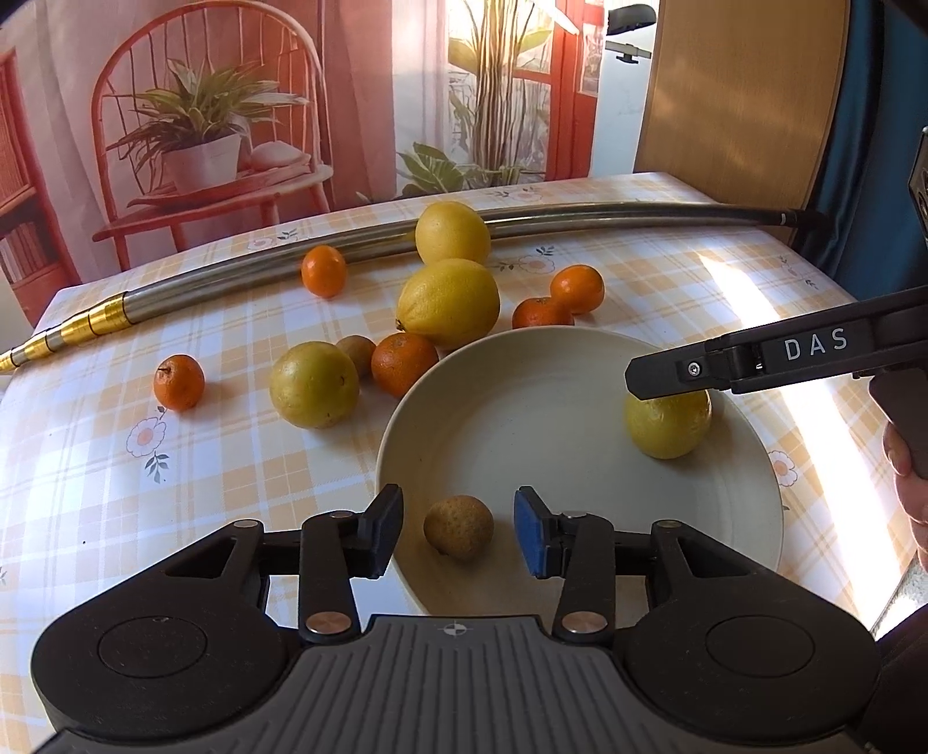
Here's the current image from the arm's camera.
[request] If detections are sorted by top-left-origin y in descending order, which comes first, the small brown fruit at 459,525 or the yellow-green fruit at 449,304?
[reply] the small brown fruit
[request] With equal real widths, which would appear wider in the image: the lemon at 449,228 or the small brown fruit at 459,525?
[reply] the small brown fruit
